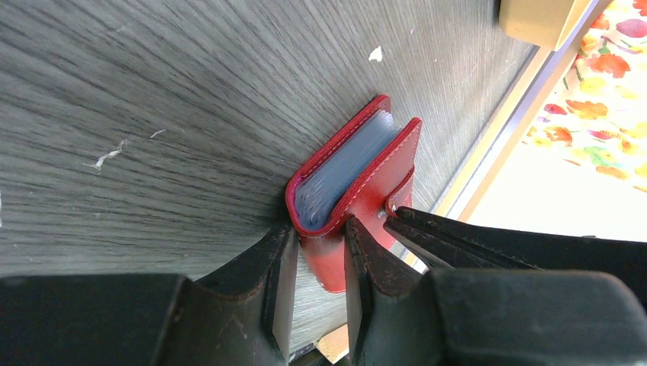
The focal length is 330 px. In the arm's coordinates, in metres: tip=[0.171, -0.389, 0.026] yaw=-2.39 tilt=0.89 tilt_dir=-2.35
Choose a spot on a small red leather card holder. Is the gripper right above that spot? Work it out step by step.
Small red leather card holder: at (378, 192)
Spot straight below the gripper: (299, 212)
Gap right in the picture ≈ 0.024 m
Gap up in the picture ≈ 0.011 m
Picture right, in the arm's axes = (cos(yaw), sin(yaw)) = (cos(-2.39), sin(-2.39)) = (-0.731, -0.683)
Picture up, in the arm's axes = (-sin(yaw), cos(yaw)) = (0.683, -0.731)
Move = gap right * picture right + gap up * picture up = 0.024 * (-0.731, -0.683) + 0.011 * (0.683, -0.731) = (-0.010, -0.024) m
Goal = tip + move = (0.171, -0.389) + (-0.010, -0.024) = (0.161, -0.413) m
Distance to move = sqrt((-0.010)^2 + (-0.024)^2) = 0.026 m
Lined up (within 0.02 m)? 0.026 >= 0.02, so no
